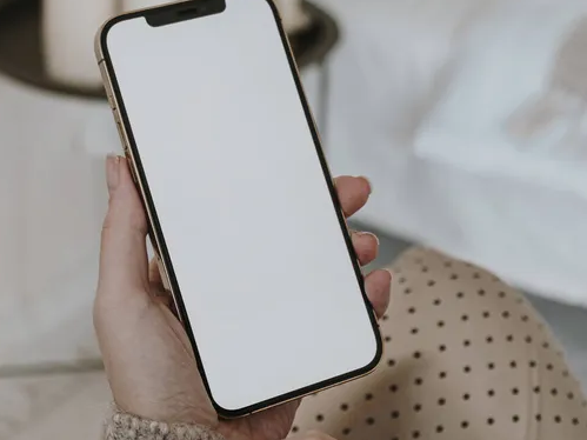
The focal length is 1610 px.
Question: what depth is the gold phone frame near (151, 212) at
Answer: Around 55.3 centimetres.

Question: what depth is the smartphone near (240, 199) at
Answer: Around 56.8 centimetres.

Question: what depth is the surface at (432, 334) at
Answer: Around 60.5 centimetres.

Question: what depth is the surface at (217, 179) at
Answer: Around 56.6 centimetres.

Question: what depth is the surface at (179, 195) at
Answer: Around 56.0 centimetres.

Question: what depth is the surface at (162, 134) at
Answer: Around 56.2 centimetres.

